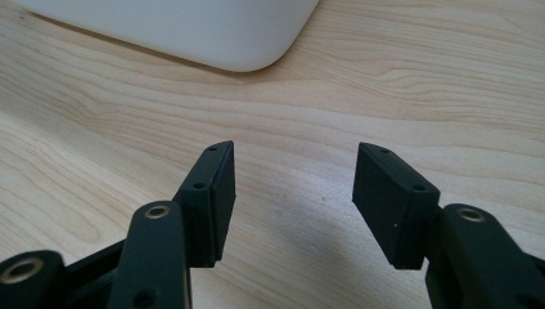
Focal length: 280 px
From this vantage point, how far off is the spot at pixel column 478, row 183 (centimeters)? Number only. 13.3
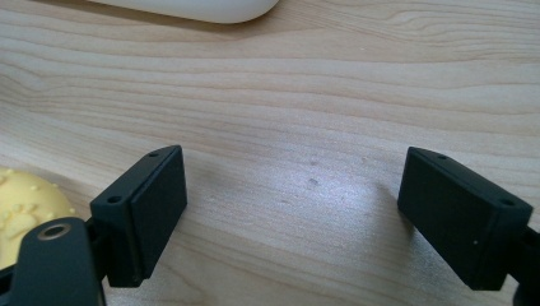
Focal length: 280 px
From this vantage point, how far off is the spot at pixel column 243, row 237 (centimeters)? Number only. 9.5
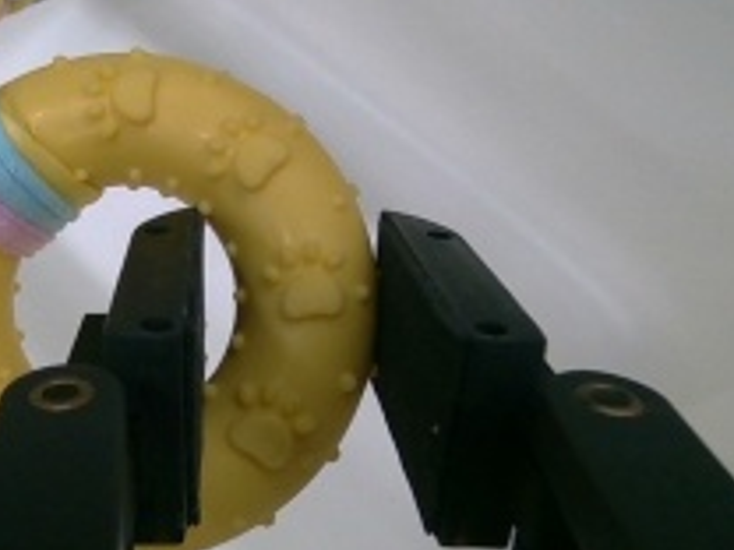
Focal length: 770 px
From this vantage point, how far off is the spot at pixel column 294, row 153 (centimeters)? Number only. 9.4
